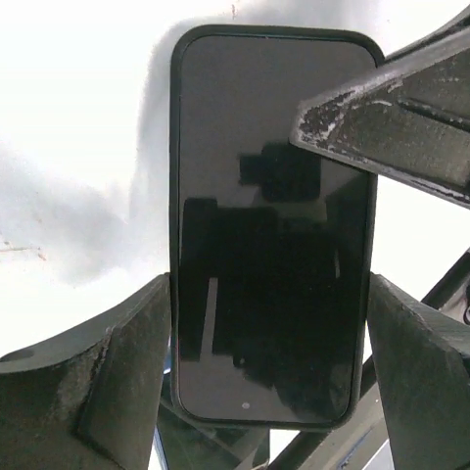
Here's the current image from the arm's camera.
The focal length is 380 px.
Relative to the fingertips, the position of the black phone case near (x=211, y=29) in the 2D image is higher.
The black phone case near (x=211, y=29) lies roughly 92 millimeters from the fingertips.
